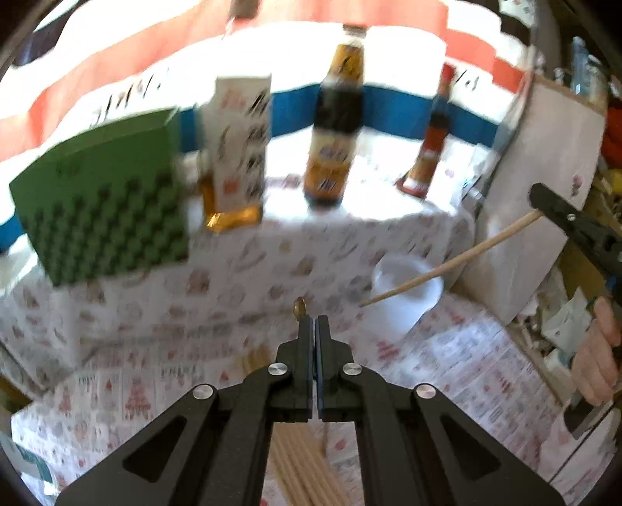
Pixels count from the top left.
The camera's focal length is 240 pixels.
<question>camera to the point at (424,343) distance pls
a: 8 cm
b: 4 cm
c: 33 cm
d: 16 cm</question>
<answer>c</answer>
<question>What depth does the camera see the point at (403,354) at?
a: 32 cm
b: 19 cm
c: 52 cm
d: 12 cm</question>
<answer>a</answer>
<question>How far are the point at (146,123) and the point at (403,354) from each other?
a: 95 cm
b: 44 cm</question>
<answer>b</answer>
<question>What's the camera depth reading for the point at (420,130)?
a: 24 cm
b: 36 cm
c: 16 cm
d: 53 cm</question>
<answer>a</answer>
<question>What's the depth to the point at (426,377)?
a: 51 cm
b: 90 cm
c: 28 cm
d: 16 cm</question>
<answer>c</answer>
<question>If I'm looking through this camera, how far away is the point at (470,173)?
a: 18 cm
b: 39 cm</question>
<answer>b</answer>
